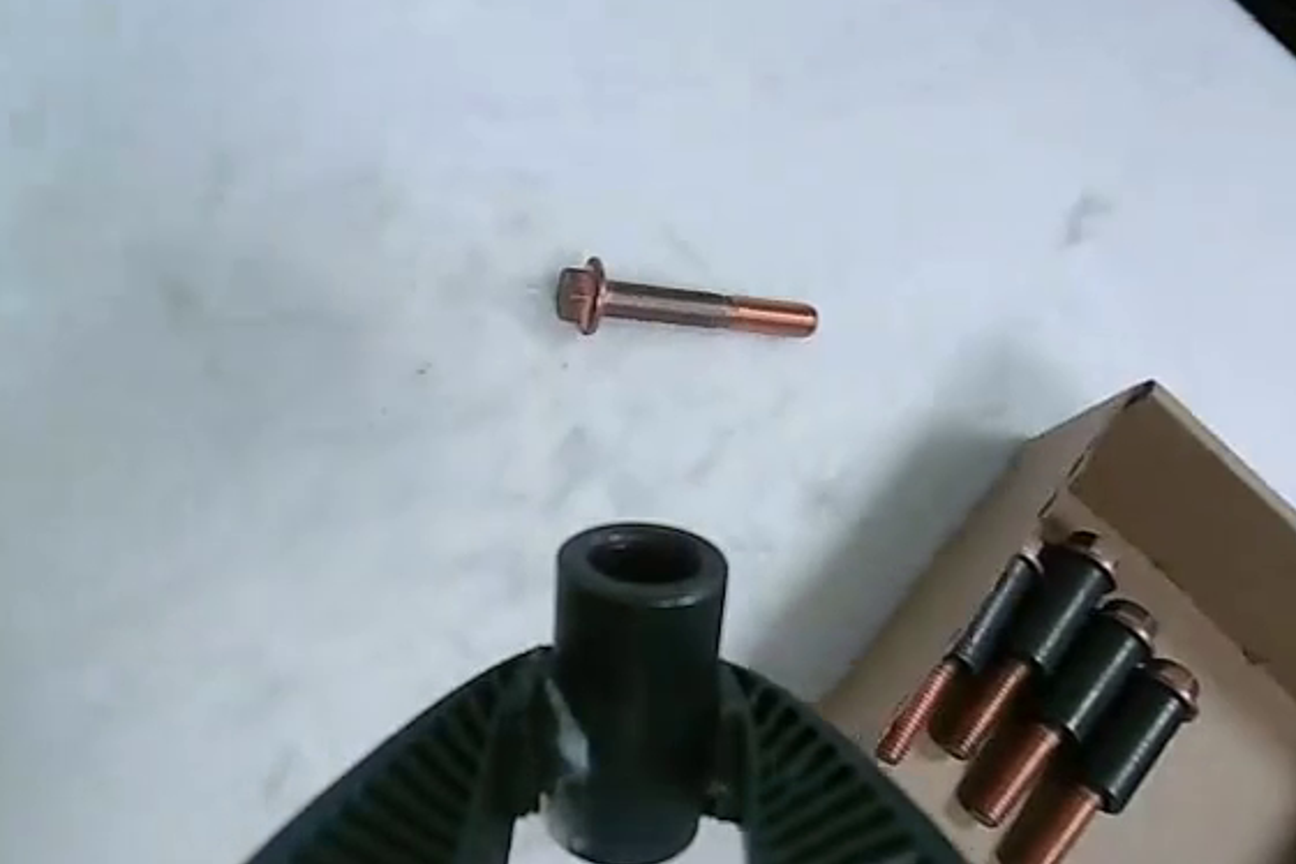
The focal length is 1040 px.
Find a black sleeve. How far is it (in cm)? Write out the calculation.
Location: (638, 599)
Endpoints: (559, 691), (719, 700)
Size in pixels = √((719 − 559)² + (700 − 691)²) = 160 px
True size ≈ 1.9 cm
Distance from the camera = focal length × true size / size in pixels = 1040 × 1.9 / 160 = 12.3 cm
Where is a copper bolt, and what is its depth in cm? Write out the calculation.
Location: (684, 310)
Endpoints: (555, 296), (777, 299)
Size in pixels = √((777 − 555)² + (299 − 296)²) = 222 px
True size ≈ 6.2 cm
Distance from the camera = focal length × true size / size in pixels = 1040 × 6.2 / 222 = 29.0 cm
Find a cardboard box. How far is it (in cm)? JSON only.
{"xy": [1135, 449], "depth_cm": 27.6}
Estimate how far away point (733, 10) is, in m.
0.311
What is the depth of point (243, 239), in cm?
26.1
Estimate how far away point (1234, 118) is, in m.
0.352
